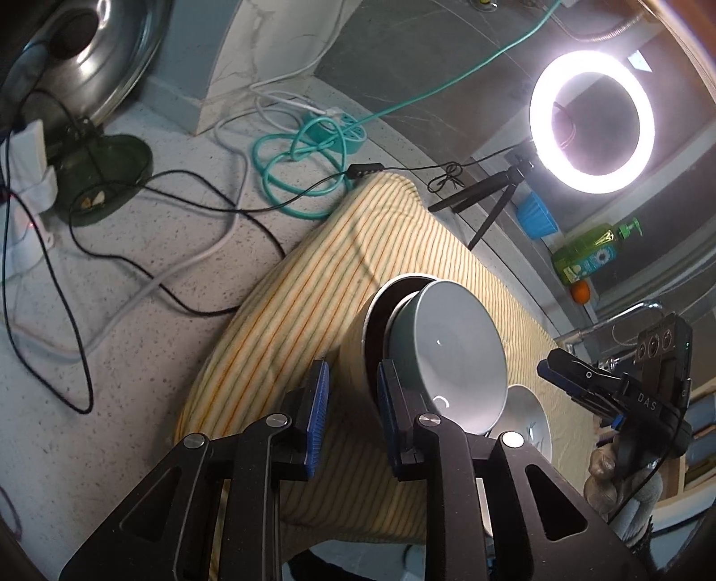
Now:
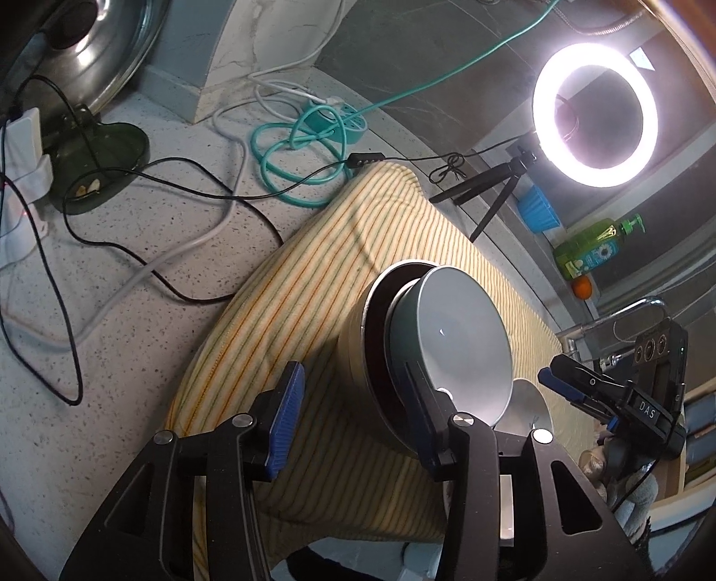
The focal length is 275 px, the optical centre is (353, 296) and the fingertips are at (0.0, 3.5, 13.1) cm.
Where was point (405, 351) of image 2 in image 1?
[403, 362]
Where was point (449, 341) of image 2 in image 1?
[445, 350]
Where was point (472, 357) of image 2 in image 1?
[468, 365]
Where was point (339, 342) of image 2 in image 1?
[341, 352]
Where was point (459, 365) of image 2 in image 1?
[455, 373]
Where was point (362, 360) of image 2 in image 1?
[363, 370]
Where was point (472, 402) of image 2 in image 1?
[468, 409]
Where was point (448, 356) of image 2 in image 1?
[444, 365]
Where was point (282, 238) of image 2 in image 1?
[285, 251]
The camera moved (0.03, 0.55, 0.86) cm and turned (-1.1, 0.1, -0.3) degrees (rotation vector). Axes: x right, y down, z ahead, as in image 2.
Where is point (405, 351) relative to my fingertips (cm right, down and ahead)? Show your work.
Match in image 1: (403, 362)
Lens distortion: small
Corrected for the turn = (403, 362) rotated by (1.1, -0.1, 0.3) degrees = (402, 357)
Shift in y = 357 - 351 = 6 px, too small to triangulate
Estimated depth: about 13.9 cm
Right of the camera = (x - centre x) * depth / focal length = (405 - 353) * 13.9 / 275 = 2.6 cm
Down from the camera = (y - centre y) * depth / focal length = (351 - 296) * 13.9 / 275 = 2.8 cm
From the fingertips = (right, down, depth) - fingertips = (2.6, 2.8, 13.9) - (0.0, 3.5, 13.1) = (2.6, -0.7, 0.8) cm
Is that point where the fingertips would close? maybe
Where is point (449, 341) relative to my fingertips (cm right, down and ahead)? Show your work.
Match in image 1: (445, 350)
Lens distortion: small
Corrected for the turn = (445, 350) rotated by (1.1, -0.1, 0.3) degrees = (444, 345)
Shift in x = 444 - 449 = -5 px, too small to triangulate
Estimated depth: about 17.8 cm
Right of the camera: about 6.5 cm
Down from the camera: about 3.0 cm
From the fingertips = (right, down, depth) - fingertips = (6.5, 3.0, 17.8) - (0.0, 3.5, 13.1) = (6.5, -0.5, 4.7) cm
Is that point where the fingertips would close? no
